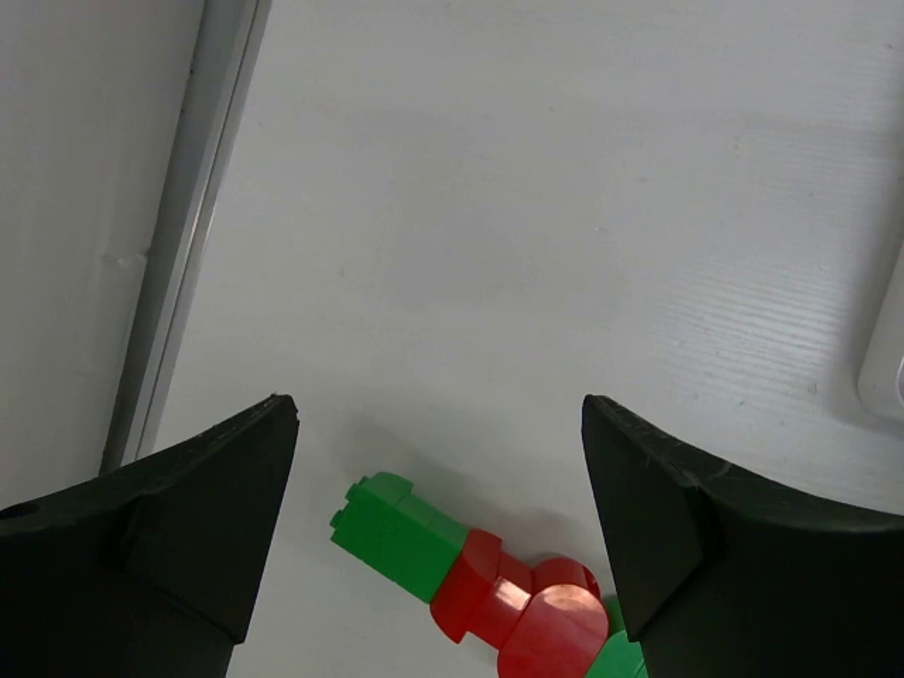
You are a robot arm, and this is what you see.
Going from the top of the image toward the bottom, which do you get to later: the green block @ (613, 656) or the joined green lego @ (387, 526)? The green block.
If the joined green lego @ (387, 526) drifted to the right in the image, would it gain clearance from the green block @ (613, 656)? No.
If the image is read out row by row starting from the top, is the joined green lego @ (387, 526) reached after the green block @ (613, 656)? No.
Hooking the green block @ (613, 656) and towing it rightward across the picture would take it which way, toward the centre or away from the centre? Away from the centre.
